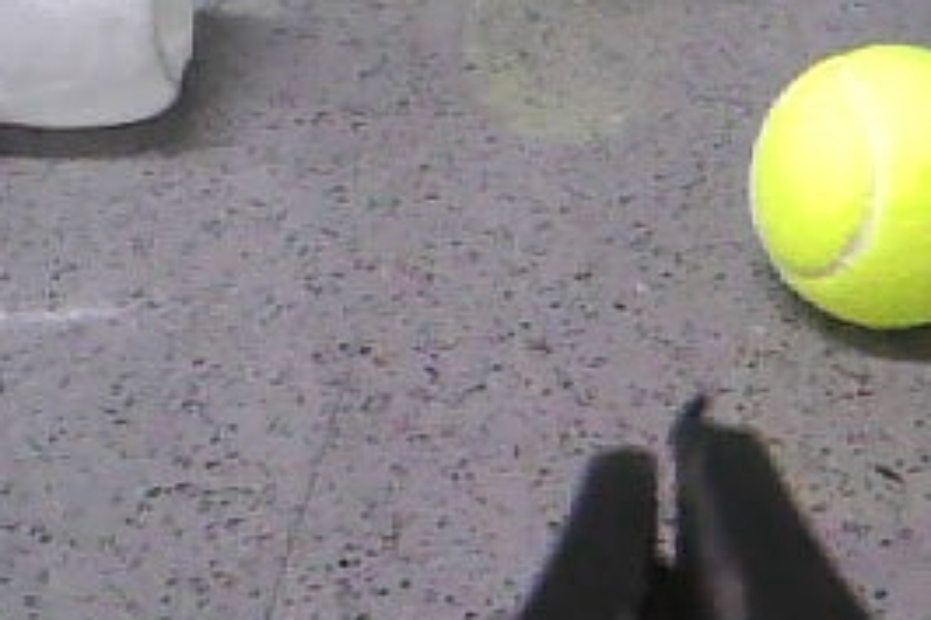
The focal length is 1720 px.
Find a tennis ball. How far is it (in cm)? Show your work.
Location: (894, 169)
Edges: (894, 47), (894, 327)
Span in pixels = 327 - 47 = 280 px
Actual span ≈ 6.4 cm
Depth = focal length · actual span / span in pixels = 1720 · 6.4 / 280 = 39.3 cm
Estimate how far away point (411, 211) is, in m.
0.442
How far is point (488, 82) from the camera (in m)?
0.494
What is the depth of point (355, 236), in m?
0.431
